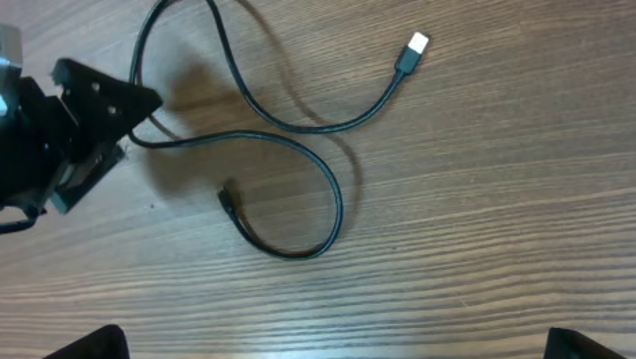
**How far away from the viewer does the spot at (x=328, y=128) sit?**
Roughly 35.2 centimeters.

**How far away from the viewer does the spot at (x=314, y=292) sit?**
Roughly 39.2 centimeters.

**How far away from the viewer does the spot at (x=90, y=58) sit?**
Roughly 46.4 centimeters.

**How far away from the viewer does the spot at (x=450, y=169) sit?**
Roughly 34.0 centimeters.

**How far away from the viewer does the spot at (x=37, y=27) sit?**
Roughly 48.7 centimeters.

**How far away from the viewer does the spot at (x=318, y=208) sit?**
Roughly 38.4 centimeters.

